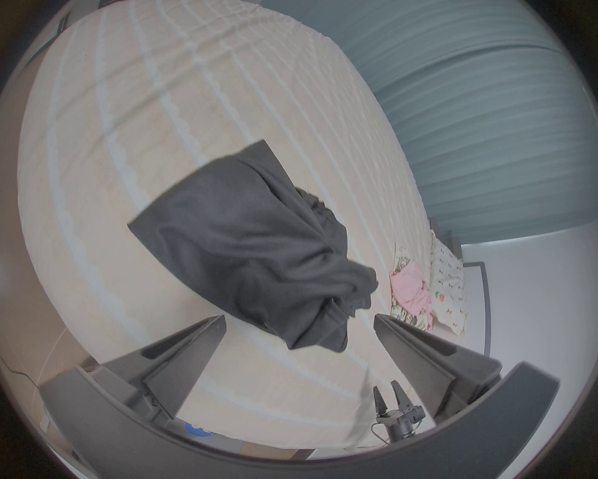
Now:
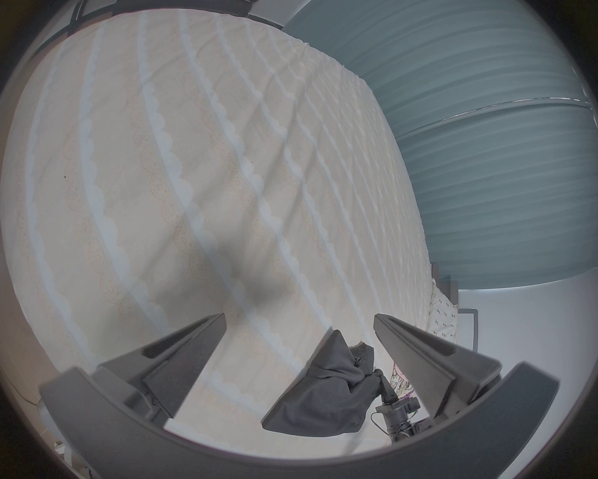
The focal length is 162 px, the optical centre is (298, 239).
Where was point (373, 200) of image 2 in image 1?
[326, 91]
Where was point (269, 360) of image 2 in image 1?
[169, 135]
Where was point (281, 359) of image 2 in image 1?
[182, 141]
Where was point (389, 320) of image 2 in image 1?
on the gripper
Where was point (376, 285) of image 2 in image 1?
[337, 155]
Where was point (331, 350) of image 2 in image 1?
[252, 150]
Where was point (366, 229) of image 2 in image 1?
[315, 101]
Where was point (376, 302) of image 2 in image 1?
[339, 171]
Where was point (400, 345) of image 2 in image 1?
on the gripper
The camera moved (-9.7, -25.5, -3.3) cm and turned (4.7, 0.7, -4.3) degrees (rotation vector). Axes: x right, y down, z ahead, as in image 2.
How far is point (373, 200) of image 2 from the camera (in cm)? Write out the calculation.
Match in image 1: (326, 91)
Lens distortion: too large to triangulate
Depth by eye: about 39.5 cm
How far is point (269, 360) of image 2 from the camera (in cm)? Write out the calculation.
Match in image 1: (169, 135)
Lens distortion: too large to triangulate
Depth by eye: about 16.5 cm
